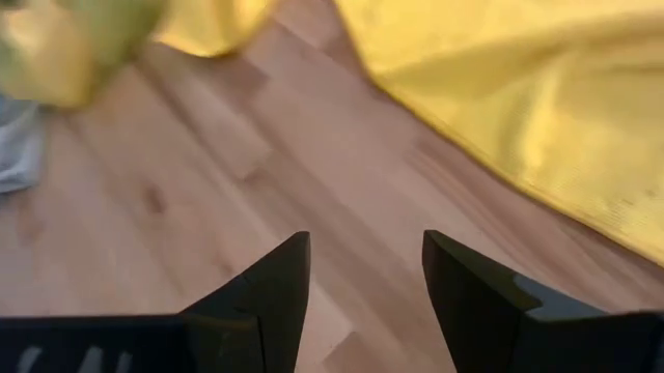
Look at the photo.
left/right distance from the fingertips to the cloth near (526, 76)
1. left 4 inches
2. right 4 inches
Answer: 2.
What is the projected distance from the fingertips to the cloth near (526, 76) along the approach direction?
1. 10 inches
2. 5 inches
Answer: 2.
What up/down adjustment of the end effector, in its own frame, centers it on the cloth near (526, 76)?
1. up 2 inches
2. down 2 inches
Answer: 1.
